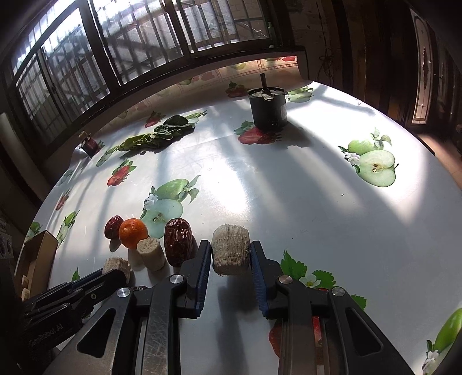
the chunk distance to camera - 0.135 m
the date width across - 0.024 m
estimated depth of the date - 0.137 m
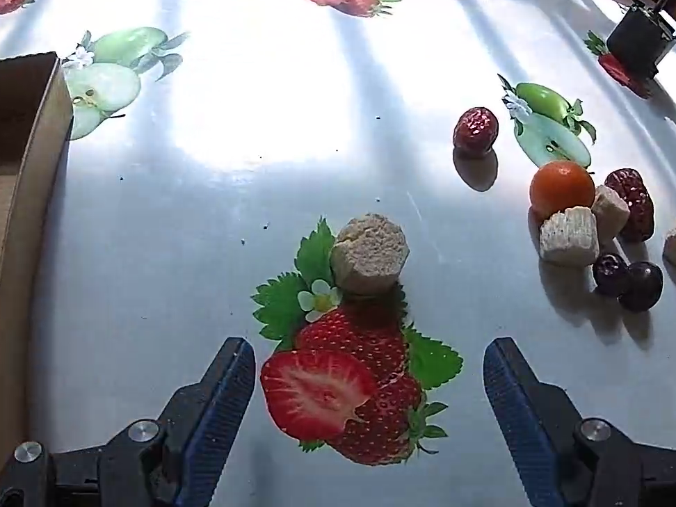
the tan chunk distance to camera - 0.151 m
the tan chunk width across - 0.029 m
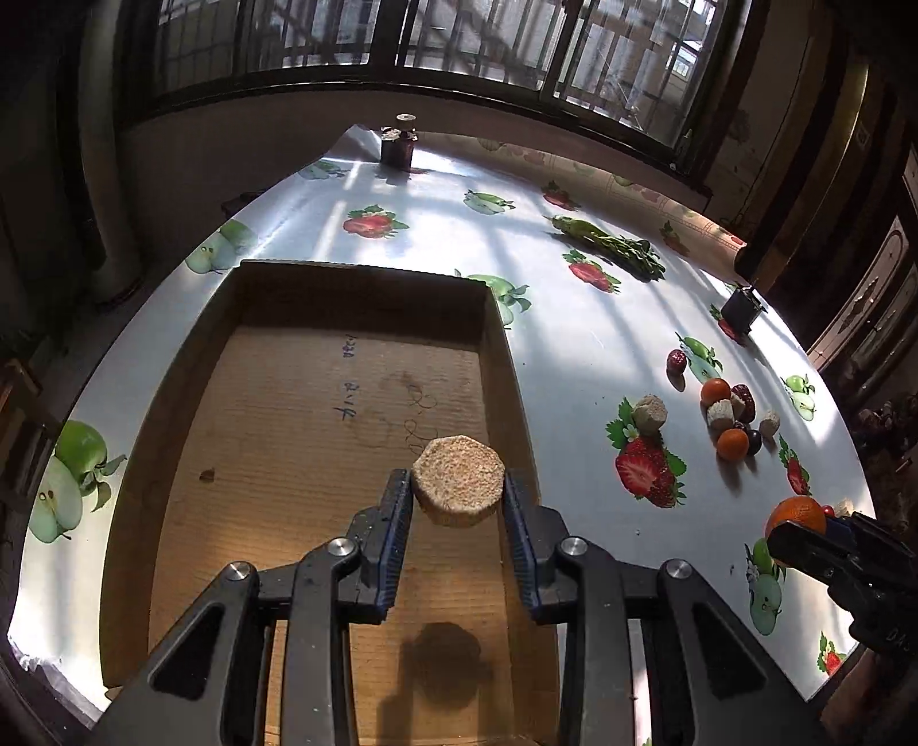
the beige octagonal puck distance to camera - 0.115 m
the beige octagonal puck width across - 0.030 m
